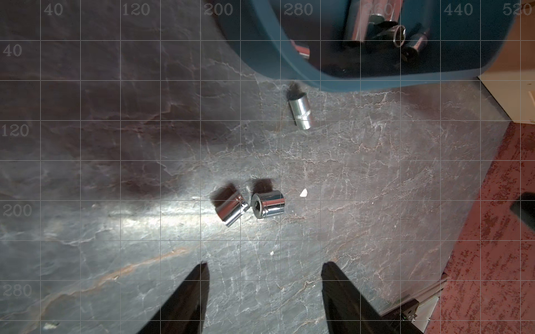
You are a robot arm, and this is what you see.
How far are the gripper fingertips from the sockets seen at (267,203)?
5.5 centimetres.

